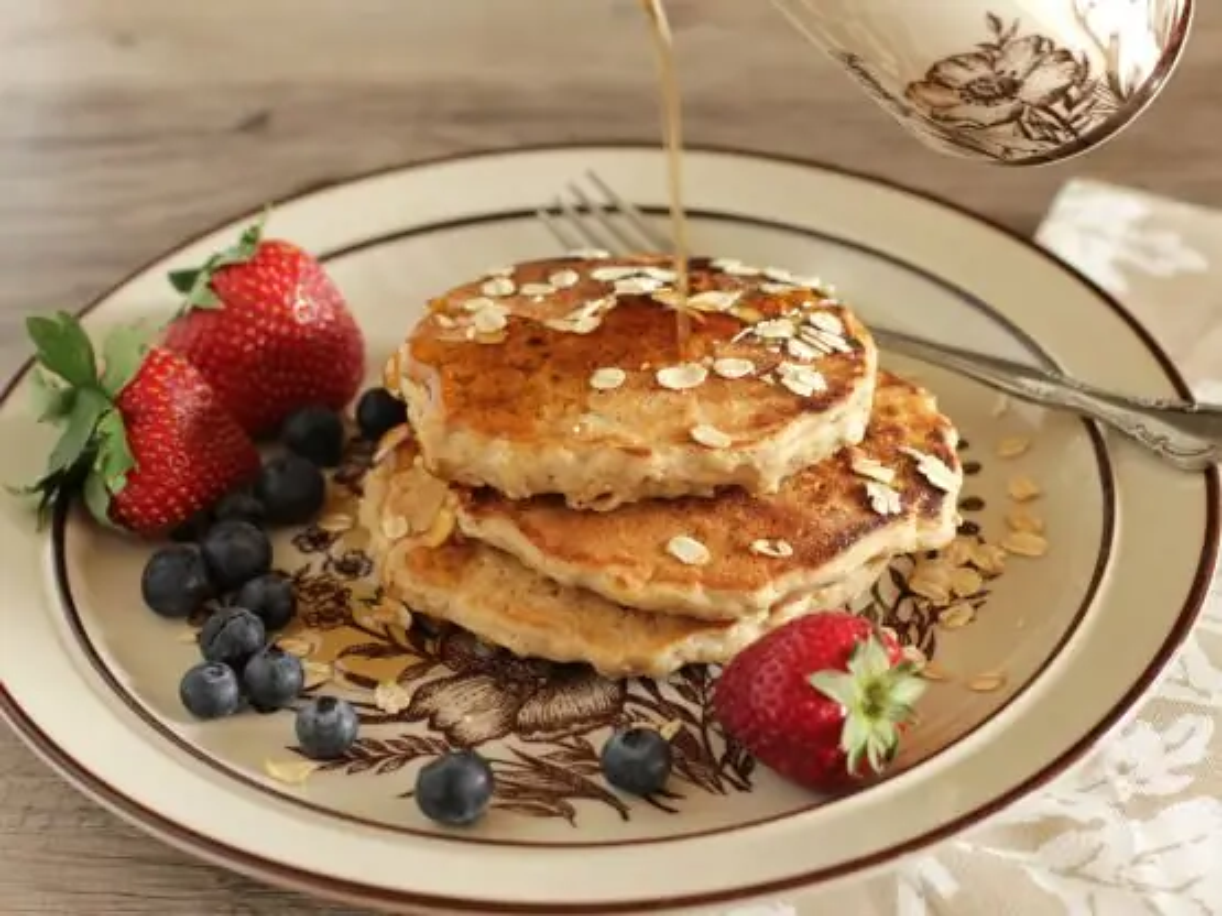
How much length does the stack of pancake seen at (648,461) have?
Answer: 12.0cm or so.
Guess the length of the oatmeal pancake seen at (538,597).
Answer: I'd put the oatmeal pancake seen at (538,597) at 9.7cm.
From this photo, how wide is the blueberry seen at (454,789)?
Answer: Somewhere near 1.5cm.
